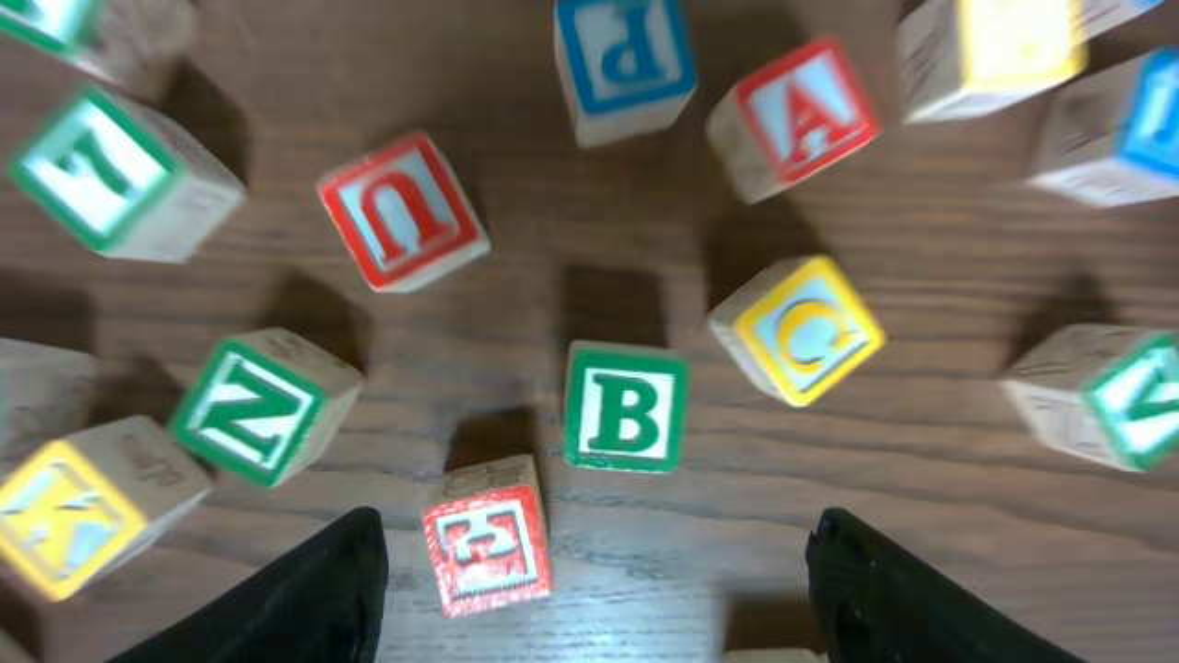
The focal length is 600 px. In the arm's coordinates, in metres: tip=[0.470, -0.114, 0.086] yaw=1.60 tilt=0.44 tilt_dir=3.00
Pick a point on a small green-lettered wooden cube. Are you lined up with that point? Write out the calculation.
Small green-lettered wooden cube: at (629, 378)
Going straight down, the gripper lands at: (570, 459)
Gap right in the picture: about 0.014 m
Gap up in the picture: about 0.022 m
Picture right, in the arm's axes = (cos(yaw), sin(yaw)) = (cos(1.60), sin(1.60)) = (-0.029, 1.000)
Picture up, in the arm's axes = (-sin(yaw), cos(yaw)) = (-1.000, -0.029)
Move = gap right * picture right + gap up * picture up = 0.014 * (-0.029, 1.000) + 0.022 * (-1.000, -0.029) = (-0.022, 0.013) m
Target = tip + move = (0.470, -0.114) + (-0.022, 0.013) = (0.448, -0.101) m
Distance to move = sqrt((-0.022)^2 + 0.013^2) = 0.026 m
Lined up (within 0.02 m)? 0.026 >= 0.02, so no
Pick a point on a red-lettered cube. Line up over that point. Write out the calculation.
Red-lettered cube: at (485, 514)
Going straight down, the gripper lands at: (570, 459)
Gap right in the picture: about -0.021 m
Gap up in the picture: about -0.014 m
Picture right, in the arm's axes = (cos(yaw), sin(yaw)) = (cos(1.60), sin(1.60)) = (-0.029, 1.000)
Picture up, in the arm's axes = (-sin(yaw), cos(yaw)) = (-1.000, -0.029)
Move = gap right * picture right + gap up * picture up = -0.021 * (-0.029, 1.000) + (-0.014) * (-1.000, -0.029) = (0.015, -0.021) m
Target = tip + move = (0.470, -0.114) + (0.015, -0.021) = (0.485, -0.135) m
Distance to move = sqrt(0.015^2 + (-0.021)^2) = 0.026 m
Already lined up (within 0.02 m)? 0.026 >= 0.02, so no
